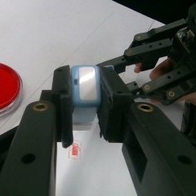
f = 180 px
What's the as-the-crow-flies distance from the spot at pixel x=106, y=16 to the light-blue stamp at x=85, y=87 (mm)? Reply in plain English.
The real-world distance between the spot at pixel x=106, y=16 and the light-blue stamp at x=85, y=87 is approximately 355 mm.
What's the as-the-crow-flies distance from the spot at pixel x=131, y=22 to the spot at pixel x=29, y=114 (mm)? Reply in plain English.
The real-world distance between the spot at pixel x=131, y=22 and the spot at pixel x=29, y=114 is approximately 414 mm.
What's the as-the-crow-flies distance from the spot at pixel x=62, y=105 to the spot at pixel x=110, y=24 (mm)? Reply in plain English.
The real-world distance between the spot at pixel x=62, y=105 and the spot at pixel x=110, y=24 is approximately 350 mm.
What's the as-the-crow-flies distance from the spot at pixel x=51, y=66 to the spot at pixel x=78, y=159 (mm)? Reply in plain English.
The real-world distance between the spot at pixel x=51, y=66 and the spot at pixel x=78, y=159 is approximately 143 mm.
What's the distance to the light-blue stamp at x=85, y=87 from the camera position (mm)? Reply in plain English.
By my estimate, the light-blue stamp at x=85, y=87 is 101 mm from the camera.
